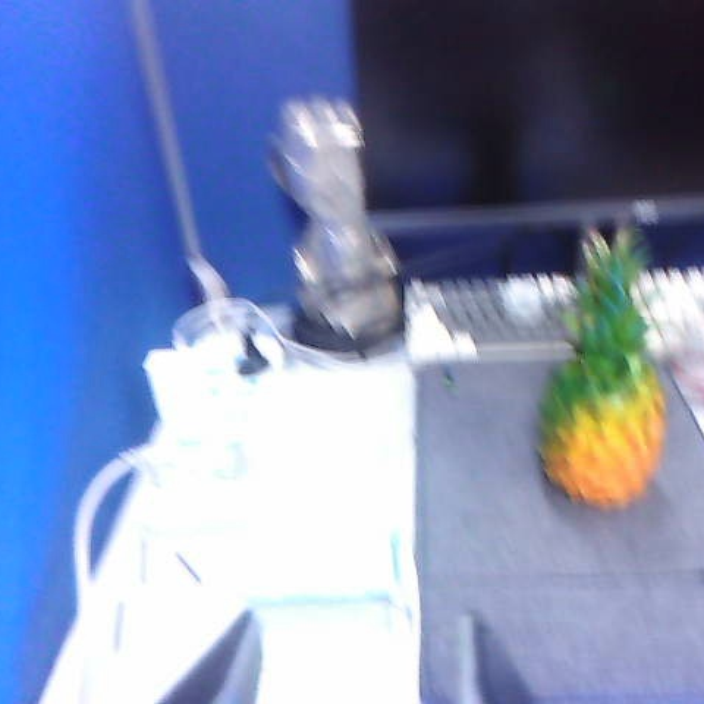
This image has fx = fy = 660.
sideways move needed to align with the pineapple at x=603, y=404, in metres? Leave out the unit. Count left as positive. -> -0.145
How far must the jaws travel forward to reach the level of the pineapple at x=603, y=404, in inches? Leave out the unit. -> 14.7
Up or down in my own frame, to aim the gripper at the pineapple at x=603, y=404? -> down
